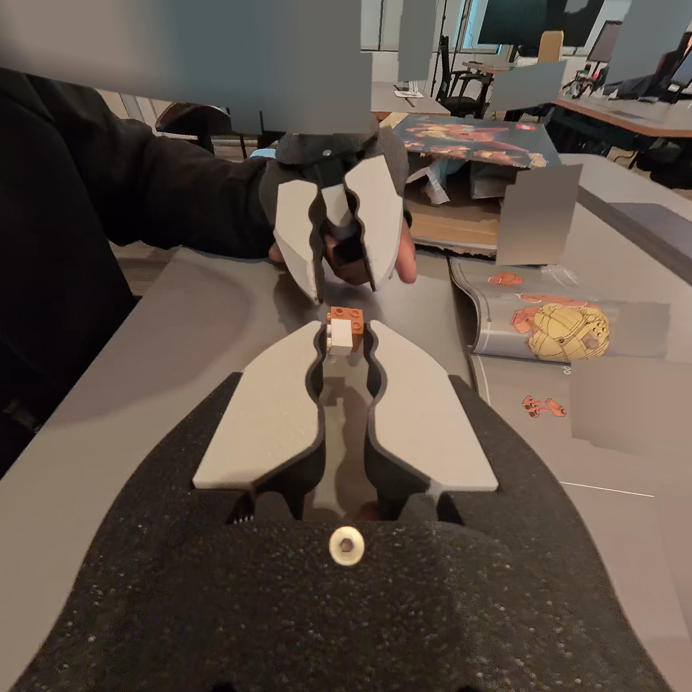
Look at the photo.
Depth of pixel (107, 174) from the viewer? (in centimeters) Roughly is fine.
~28 cm
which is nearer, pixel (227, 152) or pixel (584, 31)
Pixel (227, 152)
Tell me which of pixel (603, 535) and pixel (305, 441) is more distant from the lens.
Pixel (603, 535)
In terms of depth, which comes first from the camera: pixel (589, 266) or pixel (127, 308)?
Pixel (127, 308)
